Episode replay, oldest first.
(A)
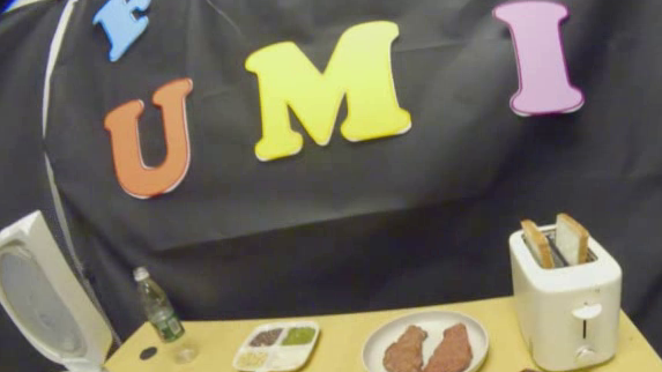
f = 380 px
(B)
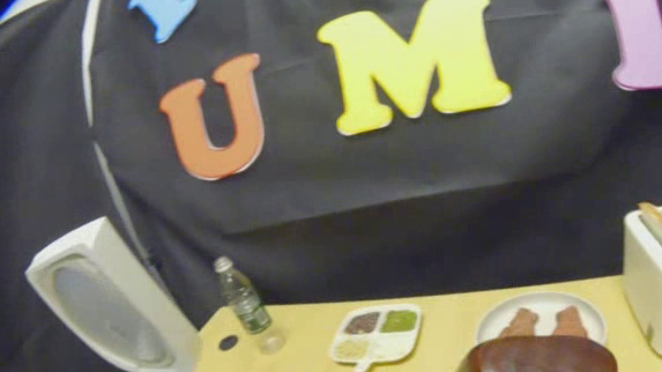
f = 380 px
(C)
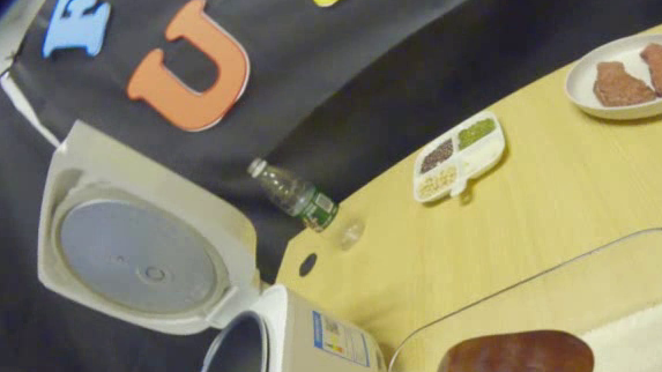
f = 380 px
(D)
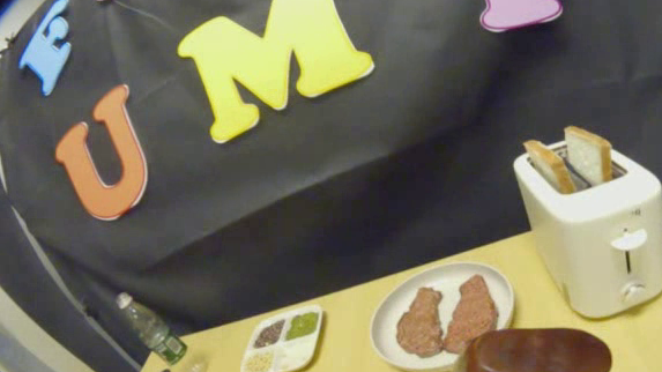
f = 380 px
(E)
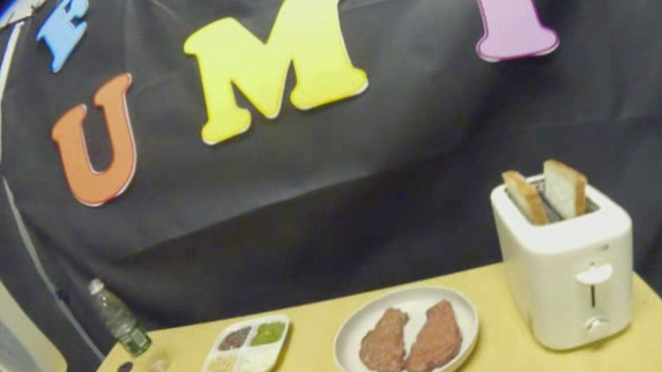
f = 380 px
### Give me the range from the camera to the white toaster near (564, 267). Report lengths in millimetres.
The white toaster near (564, 267) sits about 287 mm away.

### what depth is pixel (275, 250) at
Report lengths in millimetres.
Estimated at 793 mm.

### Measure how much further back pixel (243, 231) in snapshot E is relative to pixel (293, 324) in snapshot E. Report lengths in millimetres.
Roughly 189 mm.

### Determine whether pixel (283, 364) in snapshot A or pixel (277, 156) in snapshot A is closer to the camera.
It looks like pixel (283, 364) in snapshot A is nearer.

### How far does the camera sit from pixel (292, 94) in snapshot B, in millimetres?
About 819 mm from the camera.

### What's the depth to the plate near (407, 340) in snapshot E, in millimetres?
That's 451 mm.

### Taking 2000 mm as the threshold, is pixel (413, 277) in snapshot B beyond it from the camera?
no

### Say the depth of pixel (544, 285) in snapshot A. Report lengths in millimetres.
366 mm from the camera.

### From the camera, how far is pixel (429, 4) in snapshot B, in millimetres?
Looks like 687 mm.

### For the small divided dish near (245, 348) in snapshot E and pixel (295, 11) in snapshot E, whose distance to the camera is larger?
Pixel (295, 11) in snapshot E.

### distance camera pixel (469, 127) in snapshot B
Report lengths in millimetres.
The depth is 710 mm.

